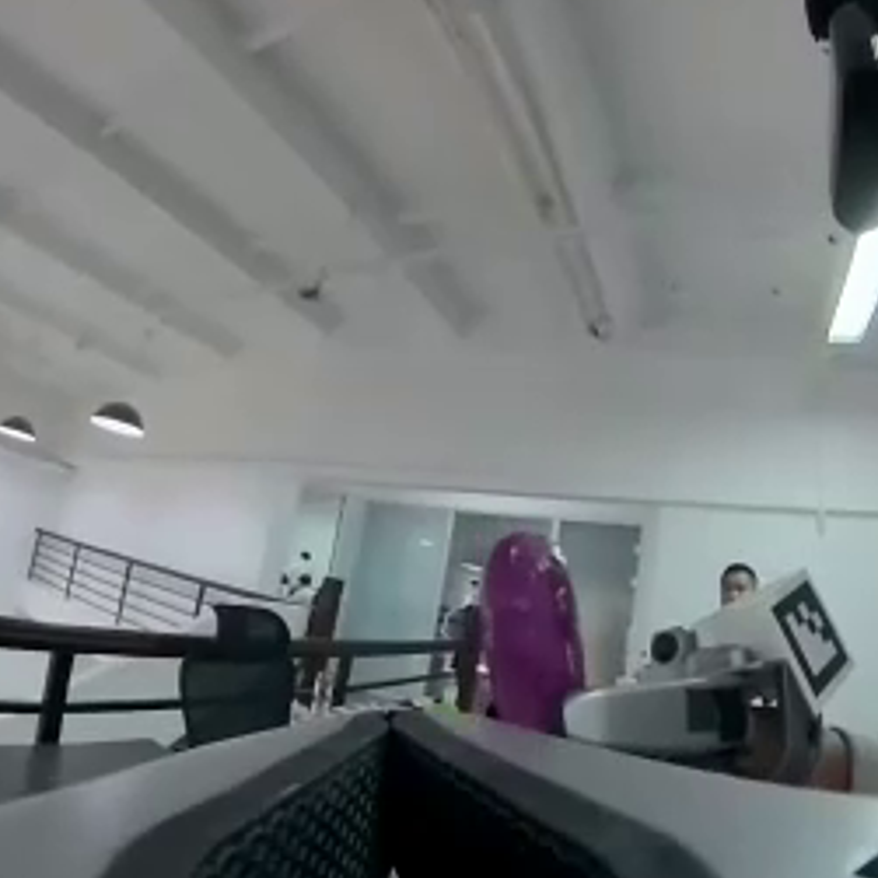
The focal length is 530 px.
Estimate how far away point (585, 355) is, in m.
4.053
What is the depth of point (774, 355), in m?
3.279
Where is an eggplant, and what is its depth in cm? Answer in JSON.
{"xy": [529, 631], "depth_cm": 21.4}
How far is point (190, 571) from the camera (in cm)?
588.0
